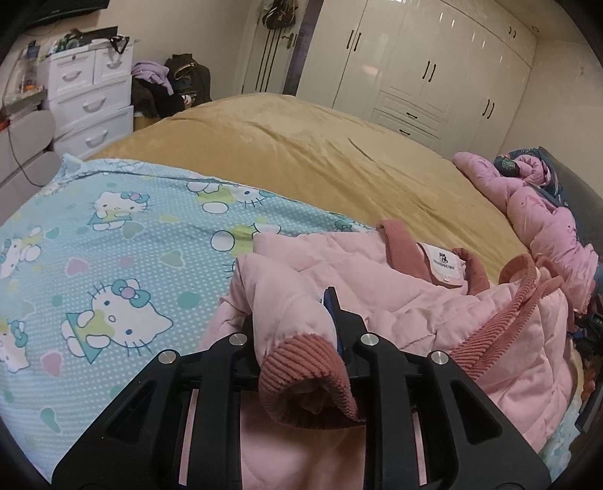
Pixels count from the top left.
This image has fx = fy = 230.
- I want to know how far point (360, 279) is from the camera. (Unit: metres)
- 0.204 metres
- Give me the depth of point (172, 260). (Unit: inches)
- 9.4 inches
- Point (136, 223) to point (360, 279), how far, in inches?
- 11.2 inches
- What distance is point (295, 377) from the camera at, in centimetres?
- 6.1 centimetres
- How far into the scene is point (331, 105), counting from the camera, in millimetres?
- 2086 millimetres
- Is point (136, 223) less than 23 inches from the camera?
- Yep
